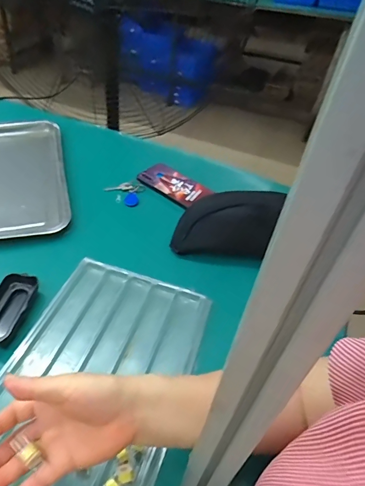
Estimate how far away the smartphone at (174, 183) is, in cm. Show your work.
Edge pixels: (136, 177), (213, 192)
Actual span parallel to the image plane ≈ 15.6 cm
Span in pixels = √((213 - 136)² + (192 - 177)²) = 78 px
Focal length ≈ 360 px
Depth = focal length · actual span / span in pixels = 360 · 15.6 / 78 = 72.0 cm
